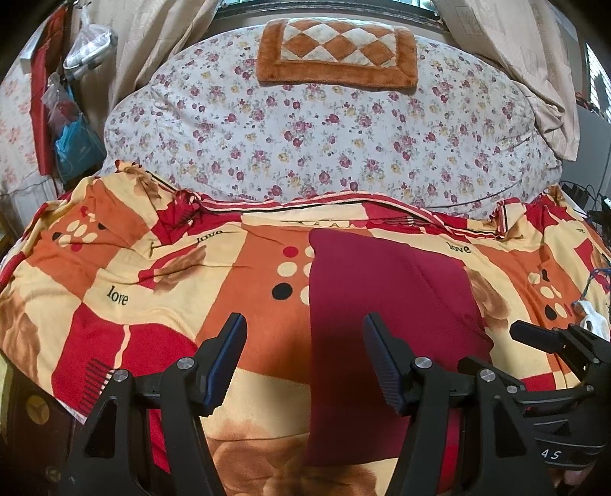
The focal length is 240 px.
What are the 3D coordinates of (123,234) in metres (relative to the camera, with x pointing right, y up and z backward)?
(-0.363, 0.043, -0.363)

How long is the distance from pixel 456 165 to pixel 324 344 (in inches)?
21.77

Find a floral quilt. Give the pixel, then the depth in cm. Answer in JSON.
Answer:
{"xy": [325, 126], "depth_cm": 47.2}

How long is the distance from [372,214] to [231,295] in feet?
1.113

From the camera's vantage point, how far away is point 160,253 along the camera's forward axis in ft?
1.314

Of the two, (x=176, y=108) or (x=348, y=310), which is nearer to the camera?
(x=348, y=310)

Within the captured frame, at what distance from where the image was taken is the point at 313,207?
19.63 inches

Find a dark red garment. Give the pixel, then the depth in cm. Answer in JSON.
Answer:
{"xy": [386, 305], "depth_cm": 21.1}

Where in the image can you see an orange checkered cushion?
(336, 50)

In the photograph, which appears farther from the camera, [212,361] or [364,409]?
[364,409]

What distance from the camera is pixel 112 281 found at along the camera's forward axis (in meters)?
0.304

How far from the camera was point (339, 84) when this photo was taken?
44.4 cm

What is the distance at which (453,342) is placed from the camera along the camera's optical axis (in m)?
0.175

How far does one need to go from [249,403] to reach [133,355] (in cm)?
16.2

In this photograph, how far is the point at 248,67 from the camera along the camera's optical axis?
0.434 m

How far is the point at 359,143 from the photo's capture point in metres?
0.480

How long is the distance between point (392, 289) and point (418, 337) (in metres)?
0.058

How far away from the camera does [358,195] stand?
495mm

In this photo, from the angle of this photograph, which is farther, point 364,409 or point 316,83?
point 316,83

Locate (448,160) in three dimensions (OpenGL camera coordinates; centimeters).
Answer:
(35.8, 24.1, -47.6)
